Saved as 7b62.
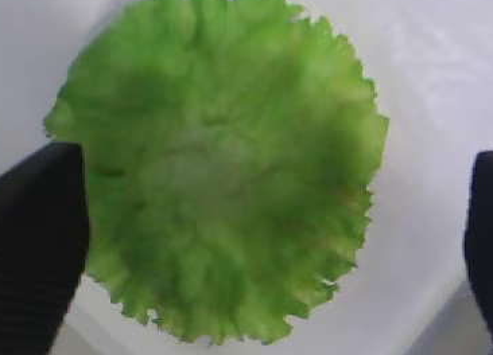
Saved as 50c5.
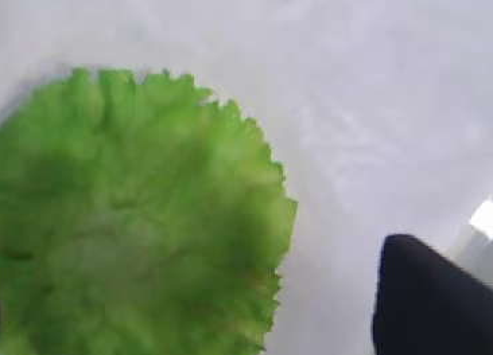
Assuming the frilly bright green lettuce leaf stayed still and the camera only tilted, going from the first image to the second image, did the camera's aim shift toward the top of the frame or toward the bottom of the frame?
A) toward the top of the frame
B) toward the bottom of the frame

A) toward the top of the frame

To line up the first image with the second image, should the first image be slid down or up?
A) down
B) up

A) down

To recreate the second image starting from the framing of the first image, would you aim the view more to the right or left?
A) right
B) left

A) right

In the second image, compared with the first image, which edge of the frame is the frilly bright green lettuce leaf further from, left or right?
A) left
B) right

B) right

